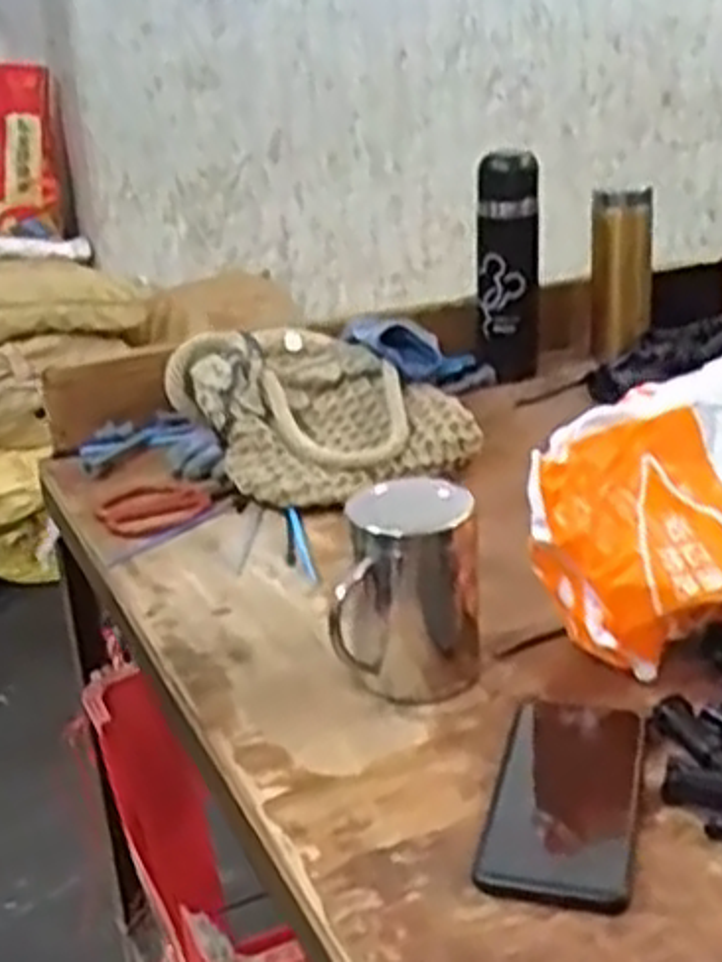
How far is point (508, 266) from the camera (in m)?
1.22
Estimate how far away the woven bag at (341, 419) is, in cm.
107.0
